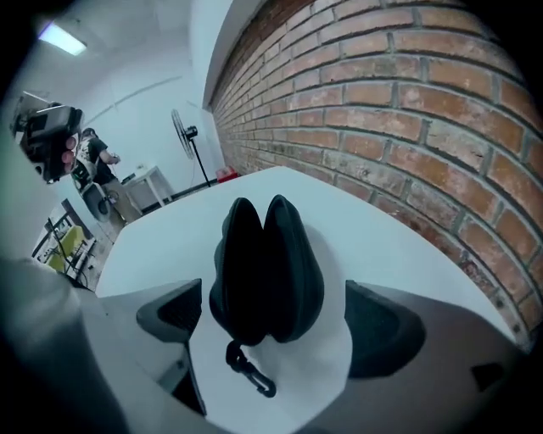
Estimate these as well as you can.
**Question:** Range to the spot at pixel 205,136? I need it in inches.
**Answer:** 73.1

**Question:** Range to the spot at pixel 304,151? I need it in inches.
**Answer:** 16.2

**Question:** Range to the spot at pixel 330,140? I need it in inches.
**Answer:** 11.8

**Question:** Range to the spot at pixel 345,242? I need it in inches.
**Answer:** 6.6

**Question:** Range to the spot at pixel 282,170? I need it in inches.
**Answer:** 16.1

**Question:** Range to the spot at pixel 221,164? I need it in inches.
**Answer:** 88.6

